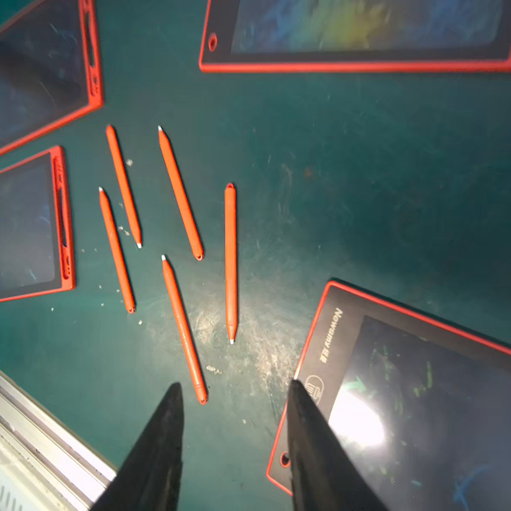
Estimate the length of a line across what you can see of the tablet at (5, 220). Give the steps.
True span ≈ 14.4 cm
Edges: (0, 171), (14, 299)
Span in pixels = sqrt((14 - 0)^2 + (299 - 171)^2) = 129 px
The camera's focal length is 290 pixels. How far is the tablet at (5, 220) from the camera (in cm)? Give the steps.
Distance = focal length * true span / span in pixels = 290 * 14.4 / 129 = 32.4 cm
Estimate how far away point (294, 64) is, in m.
0.21
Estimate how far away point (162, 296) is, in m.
0.26
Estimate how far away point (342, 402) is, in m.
0.20
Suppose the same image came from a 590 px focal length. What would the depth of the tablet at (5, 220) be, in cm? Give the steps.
Distance = focal length * true span / span in pixels = 590 * 14.4 / 129 = 65.9 cm
